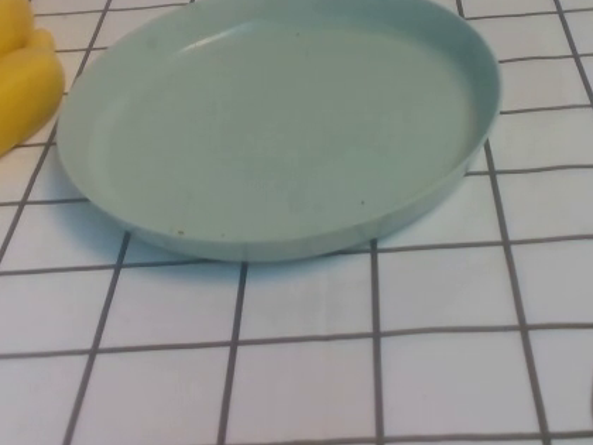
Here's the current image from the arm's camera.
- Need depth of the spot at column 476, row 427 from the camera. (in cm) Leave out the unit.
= 25.9
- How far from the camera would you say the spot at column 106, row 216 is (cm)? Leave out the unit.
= 35.5
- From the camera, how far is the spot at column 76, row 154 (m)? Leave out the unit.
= 0.369
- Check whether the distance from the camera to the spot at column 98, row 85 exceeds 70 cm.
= No.
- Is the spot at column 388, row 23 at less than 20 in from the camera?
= Yes.
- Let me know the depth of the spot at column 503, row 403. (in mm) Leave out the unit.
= 264
